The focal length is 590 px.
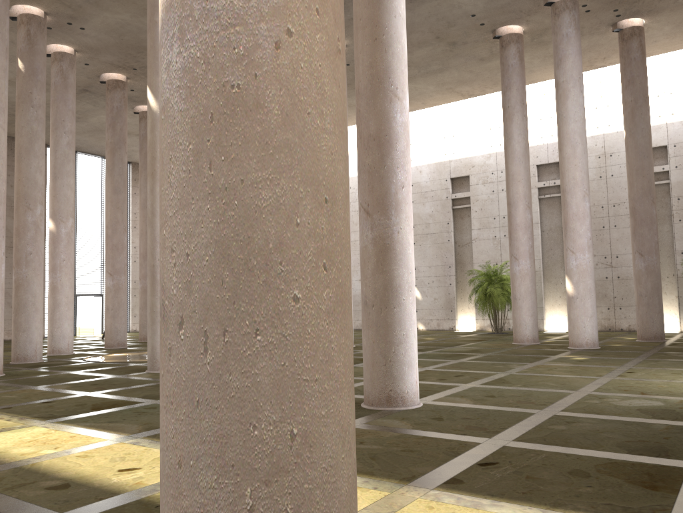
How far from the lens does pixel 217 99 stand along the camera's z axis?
218 centimetres

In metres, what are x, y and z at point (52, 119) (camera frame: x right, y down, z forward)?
(-9.84, -4.66, 20.12)

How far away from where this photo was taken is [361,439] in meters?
6.44

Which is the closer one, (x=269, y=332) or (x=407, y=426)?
(x=269, y=332)

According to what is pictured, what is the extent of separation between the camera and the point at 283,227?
2167mm

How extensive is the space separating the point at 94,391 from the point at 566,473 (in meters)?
8.65

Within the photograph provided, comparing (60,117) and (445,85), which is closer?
(60,117)

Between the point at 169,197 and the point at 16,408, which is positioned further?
the point at 16,408

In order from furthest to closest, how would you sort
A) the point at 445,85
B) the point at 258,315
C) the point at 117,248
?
the point at 445,85 → the point at 117,248 → the point at 258,315

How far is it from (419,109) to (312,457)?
1077 inches

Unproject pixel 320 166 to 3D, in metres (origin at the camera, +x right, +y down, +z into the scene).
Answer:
(-0.08, -0.35, 2.28)

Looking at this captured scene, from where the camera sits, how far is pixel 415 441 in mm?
6289

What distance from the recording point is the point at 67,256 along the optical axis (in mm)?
19866

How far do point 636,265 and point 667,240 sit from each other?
18.3ft

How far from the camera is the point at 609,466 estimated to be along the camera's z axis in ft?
17.1

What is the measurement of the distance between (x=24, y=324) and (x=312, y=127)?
56.9 ft

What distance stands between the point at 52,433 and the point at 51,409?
2003mm

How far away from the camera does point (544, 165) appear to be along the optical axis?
86.5 feet

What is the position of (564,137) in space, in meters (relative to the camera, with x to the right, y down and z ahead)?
(6.55, -3.48, 17.37)

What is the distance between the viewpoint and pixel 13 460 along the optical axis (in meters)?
5.94

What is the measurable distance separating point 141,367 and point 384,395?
8.81 m

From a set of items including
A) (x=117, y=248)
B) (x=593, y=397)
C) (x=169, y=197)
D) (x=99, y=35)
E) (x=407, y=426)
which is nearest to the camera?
(x=169, y=197)

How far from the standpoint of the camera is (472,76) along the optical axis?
24058mm
